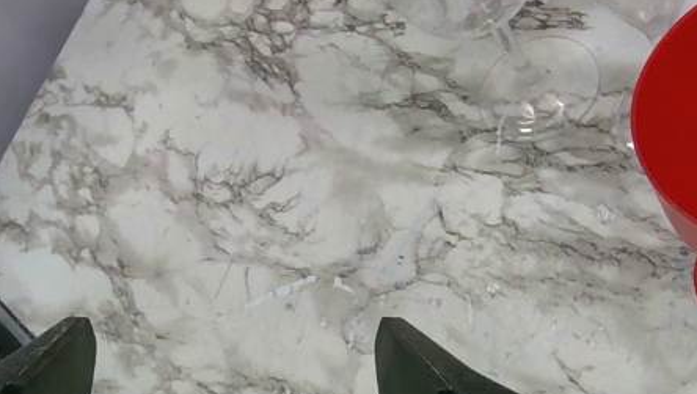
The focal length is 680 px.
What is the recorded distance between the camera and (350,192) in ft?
1.51

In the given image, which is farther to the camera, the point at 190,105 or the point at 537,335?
the point at 190,105

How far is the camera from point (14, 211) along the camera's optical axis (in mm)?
669

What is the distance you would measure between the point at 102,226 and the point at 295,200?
0.684 ft

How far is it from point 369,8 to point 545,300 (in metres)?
0.26

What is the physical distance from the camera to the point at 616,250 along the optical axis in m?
0.36

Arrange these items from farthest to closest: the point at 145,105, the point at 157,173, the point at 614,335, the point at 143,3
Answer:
the point at 143,3 → the point at 145,105 → the point at 157,173 → the point at 614,335

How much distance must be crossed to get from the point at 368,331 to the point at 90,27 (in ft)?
1.65

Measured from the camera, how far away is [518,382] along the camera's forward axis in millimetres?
360

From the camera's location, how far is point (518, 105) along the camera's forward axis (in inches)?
16.67

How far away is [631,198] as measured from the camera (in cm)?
36.9

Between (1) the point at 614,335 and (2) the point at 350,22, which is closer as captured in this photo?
(1) the point at 614,335

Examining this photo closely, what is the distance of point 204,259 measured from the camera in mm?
506

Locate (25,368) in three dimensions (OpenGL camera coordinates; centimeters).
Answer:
(-5.2, -2.8, -10.4)

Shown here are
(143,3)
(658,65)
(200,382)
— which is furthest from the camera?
(143,3)

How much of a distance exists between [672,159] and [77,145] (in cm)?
56.7

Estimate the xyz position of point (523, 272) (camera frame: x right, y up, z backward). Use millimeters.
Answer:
(94, -41, -382)

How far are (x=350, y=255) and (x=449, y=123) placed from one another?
0.340ft

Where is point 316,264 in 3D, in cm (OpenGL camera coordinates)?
(-2.2, -4.5, -45.3)

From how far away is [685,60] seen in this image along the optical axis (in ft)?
0.71

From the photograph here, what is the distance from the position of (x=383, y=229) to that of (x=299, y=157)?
0.318 feet

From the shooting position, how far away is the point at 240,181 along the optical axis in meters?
0.52

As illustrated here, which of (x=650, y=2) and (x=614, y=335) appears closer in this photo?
(x=650, y=2)
